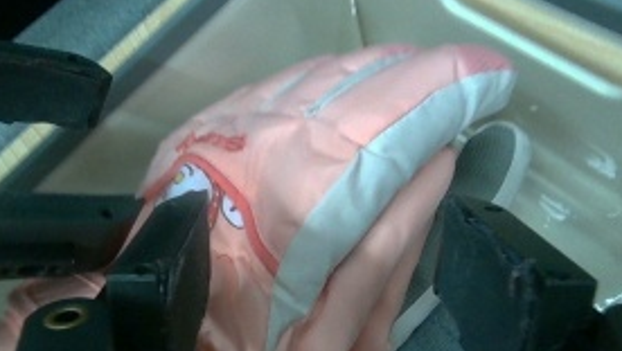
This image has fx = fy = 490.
1. How far from the camera would you say point [474, 219] is?
8.5 centimetres.
2. Let me know the depth of point [61, 75].
14.1 centimetres.
3. Depth reading at point [267, 275]?
11.0 centimetres.
4. how far past point [113, 246] is point [386, 39], depth-wise
14.8 centimetres.
5. Point [113, 246] to point [330, 304], how far?
5.8 centimetres.
6. Judge whether point [330, 304] lies more than 20 centimetres away from the camera. (Y/N)
N.
